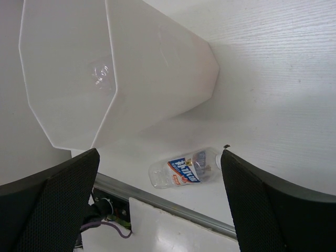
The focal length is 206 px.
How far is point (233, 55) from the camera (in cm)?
39.3
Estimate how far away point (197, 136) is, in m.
0.471
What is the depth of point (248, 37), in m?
0.371
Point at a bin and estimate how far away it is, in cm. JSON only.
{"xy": [68, 79], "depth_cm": 32.1}
